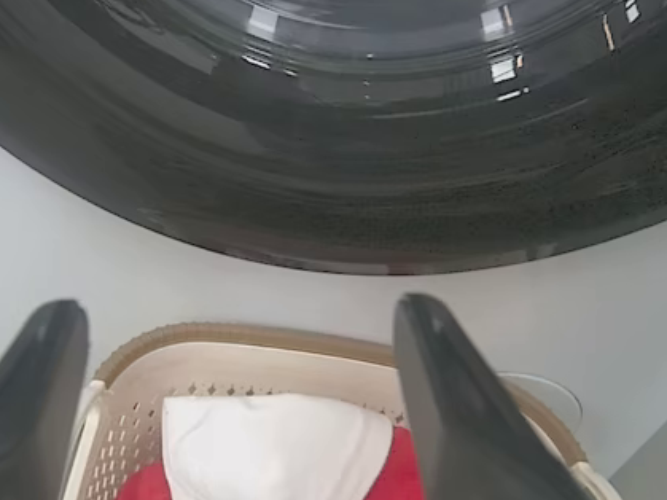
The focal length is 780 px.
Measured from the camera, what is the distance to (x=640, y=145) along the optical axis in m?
0.344

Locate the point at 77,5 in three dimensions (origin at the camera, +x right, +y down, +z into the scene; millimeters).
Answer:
(-109, -104, 318)

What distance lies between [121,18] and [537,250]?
219 mm

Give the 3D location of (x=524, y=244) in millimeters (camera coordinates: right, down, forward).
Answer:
(88, -3, 377)

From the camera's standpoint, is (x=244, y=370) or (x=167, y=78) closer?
(x=167, y=78)

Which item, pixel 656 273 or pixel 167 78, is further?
pixel 656 273

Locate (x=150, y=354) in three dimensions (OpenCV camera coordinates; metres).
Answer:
(-0.106, 0.061, 0.449)

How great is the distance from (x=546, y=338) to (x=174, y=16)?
290 millimetres

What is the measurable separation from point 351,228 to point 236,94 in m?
0.084

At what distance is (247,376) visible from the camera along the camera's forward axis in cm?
48.1

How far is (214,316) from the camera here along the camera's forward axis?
1.581 ft

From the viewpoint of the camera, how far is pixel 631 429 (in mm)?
551

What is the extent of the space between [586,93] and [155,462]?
283mm

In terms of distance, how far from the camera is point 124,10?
32.8cm

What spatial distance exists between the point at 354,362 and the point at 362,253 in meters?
0.121

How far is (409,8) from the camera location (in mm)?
357

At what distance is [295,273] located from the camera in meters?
0.455

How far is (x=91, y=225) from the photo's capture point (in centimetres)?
42.6

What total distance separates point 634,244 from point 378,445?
0.560 feet

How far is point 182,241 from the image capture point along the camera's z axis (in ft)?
1.290
